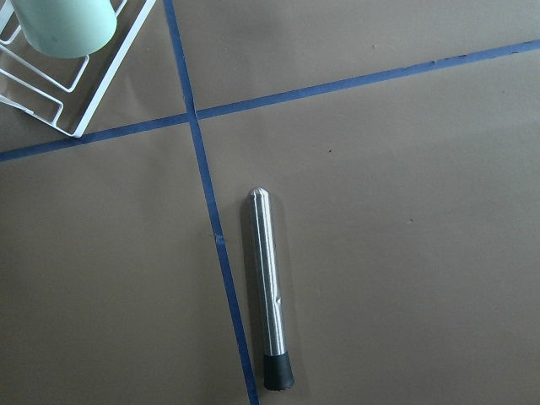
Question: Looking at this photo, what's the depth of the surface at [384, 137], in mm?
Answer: That's 420 mm.

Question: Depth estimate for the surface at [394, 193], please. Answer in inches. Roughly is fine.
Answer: Somewhere near 17 in.

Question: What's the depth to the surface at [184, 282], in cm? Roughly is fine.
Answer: I'd say 42 cm.

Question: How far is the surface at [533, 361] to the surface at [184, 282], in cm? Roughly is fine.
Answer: Roughly 39 cm.

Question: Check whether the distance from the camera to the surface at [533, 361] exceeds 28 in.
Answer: no

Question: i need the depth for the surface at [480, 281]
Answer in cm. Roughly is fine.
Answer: Approximately 42 cm.

